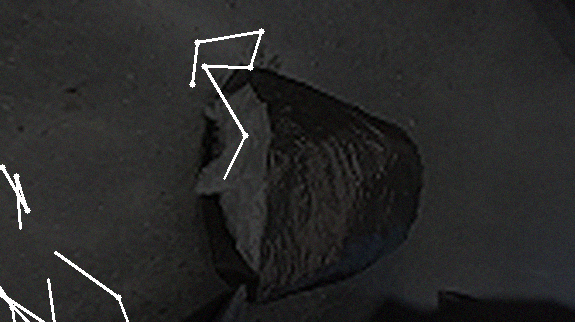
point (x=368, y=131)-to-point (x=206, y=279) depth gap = 83 mm
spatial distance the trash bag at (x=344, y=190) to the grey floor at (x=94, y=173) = 360 mm
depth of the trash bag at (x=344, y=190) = 404 mm
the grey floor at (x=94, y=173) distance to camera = 453 mm
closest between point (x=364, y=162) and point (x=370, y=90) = point (x=364, y=162)
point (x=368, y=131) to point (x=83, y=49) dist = 419 mm
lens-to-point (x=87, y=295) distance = 452 mm
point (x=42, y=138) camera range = 422 mm
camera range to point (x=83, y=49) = 439 mm
